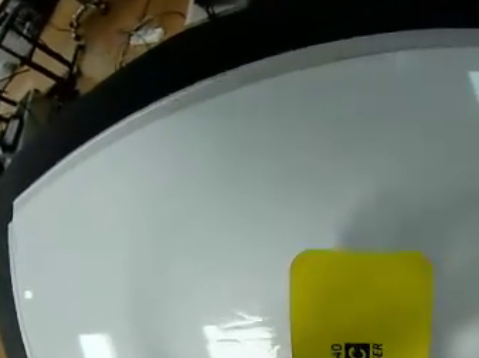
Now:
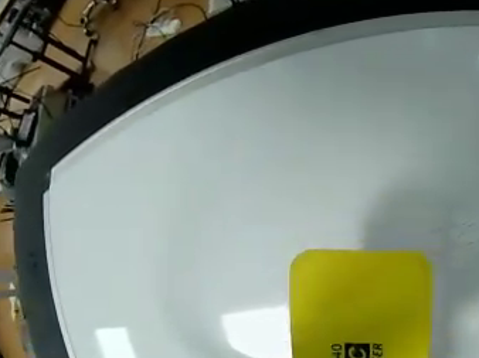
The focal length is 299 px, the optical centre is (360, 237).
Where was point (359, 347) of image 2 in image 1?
moved
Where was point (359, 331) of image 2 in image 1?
moved
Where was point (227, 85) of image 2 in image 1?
[143, 136]
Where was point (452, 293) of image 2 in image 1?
out of view
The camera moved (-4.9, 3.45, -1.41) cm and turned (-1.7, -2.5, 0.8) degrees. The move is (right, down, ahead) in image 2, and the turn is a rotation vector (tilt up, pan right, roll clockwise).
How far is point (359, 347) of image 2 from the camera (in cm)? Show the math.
Same point in image 1: it moved, so can't triangulate
Depth by eye ≈ 9.1 cm
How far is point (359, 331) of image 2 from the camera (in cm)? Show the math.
Same point in image 1: it moved, so can't triangulate
Depth by eye ≈ 9.2 cm
